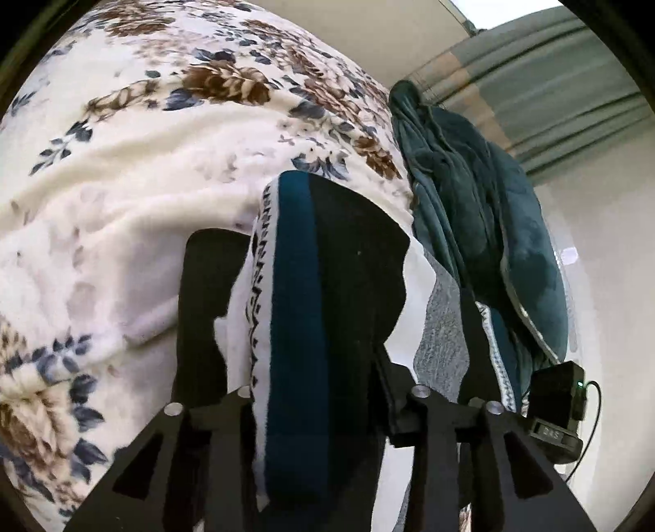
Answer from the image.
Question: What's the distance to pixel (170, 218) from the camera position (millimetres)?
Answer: 178 mm

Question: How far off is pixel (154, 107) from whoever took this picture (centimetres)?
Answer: 18.2 cm

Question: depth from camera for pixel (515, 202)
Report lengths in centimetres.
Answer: 43.8 cm

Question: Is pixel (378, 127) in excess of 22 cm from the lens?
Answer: Yes

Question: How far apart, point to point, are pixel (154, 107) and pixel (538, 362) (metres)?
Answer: 0.809 m

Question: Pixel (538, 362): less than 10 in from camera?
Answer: No

